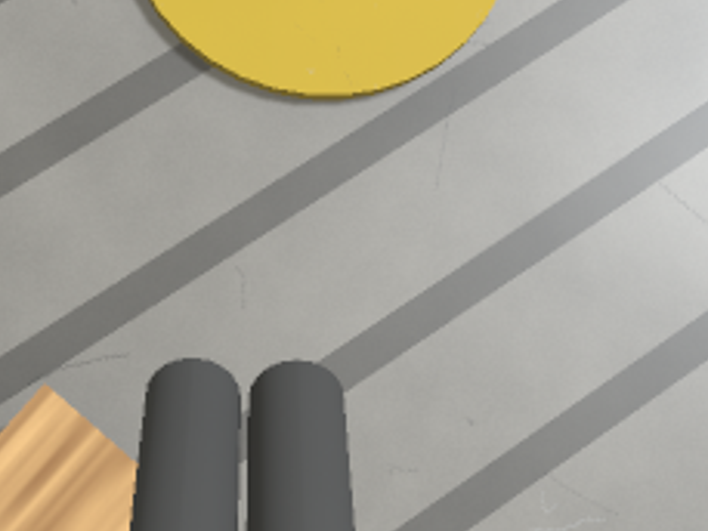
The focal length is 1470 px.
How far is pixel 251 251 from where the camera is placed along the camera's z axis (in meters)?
0.35

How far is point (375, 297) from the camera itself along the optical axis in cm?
35.1

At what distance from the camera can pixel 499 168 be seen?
36.2 cm

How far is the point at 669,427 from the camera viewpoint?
355 millimetres

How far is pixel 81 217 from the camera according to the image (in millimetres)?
343

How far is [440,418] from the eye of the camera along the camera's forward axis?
0.35m

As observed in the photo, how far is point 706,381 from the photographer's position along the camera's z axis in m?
0.36

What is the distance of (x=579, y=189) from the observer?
1.195ft
